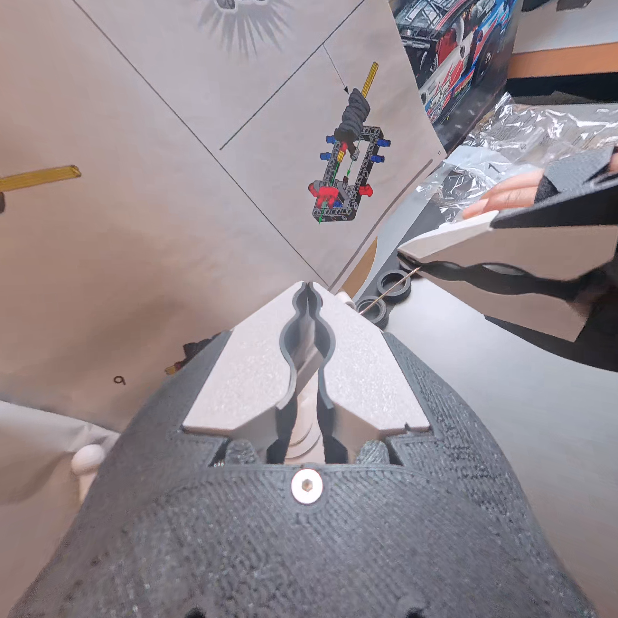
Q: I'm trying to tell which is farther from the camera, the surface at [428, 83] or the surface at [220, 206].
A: the surface at [428, 83]
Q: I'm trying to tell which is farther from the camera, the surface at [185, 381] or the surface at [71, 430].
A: the surface at [71, 430]
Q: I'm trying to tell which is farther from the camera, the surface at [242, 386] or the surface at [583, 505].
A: the surface at [583, 505]
